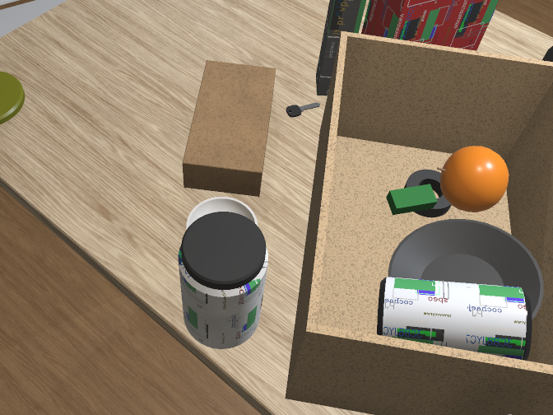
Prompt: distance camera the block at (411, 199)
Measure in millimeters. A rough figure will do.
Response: 730

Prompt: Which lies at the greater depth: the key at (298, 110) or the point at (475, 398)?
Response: key at (298, 110)

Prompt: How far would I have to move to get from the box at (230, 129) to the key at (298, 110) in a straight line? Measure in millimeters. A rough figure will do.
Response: 137

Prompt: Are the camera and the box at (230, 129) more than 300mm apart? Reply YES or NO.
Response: YES

